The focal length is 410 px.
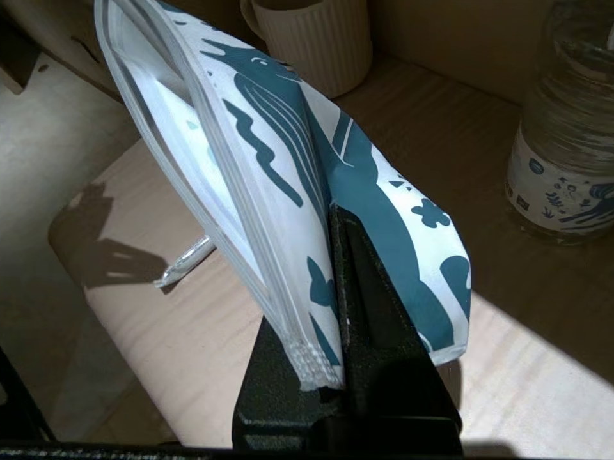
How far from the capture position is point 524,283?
0.262 metres

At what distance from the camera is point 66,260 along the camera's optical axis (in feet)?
1.232

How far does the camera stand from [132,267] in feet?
1.134

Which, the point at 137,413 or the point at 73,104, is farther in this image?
the point at 73,104

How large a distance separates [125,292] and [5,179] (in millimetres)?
1797

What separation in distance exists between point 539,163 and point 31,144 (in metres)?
2.072

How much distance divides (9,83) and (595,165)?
2.480 meters

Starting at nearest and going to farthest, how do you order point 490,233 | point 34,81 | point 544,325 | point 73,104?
1. point 544,325
2. point 490,233
3. point 73,104
4. point 34,81

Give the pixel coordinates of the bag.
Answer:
[261, 160]

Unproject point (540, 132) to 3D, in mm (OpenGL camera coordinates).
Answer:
(114, 48, -205)

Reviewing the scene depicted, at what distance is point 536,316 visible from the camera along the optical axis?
0.251 m

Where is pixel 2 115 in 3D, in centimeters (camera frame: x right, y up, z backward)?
(-150.3, 56.7, -195.4)

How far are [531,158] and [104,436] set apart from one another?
119.9 cm

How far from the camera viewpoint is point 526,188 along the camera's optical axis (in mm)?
238

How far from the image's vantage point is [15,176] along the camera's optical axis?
5.528ft

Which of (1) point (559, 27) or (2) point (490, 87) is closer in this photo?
(1) point (559, 27)

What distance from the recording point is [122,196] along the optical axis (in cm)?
38.8

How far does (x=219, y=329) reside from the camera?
29.7cm
